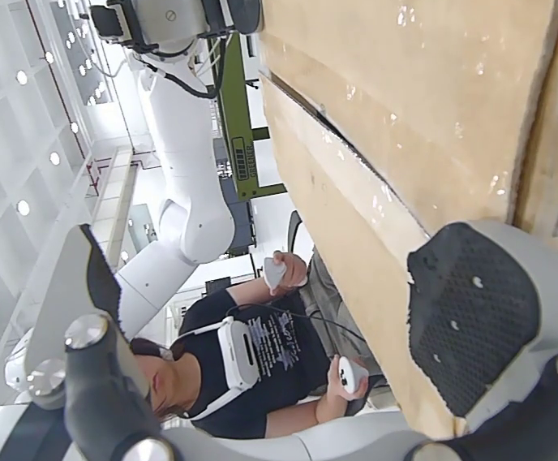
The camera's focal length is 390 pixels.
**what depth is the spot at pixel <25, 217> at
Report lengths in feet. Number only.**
18.5

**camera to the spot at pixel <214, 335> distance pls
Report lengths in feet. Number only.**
3.2

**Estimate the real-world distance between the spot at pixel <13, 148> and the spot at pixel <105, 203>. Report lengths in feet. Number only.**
4.9

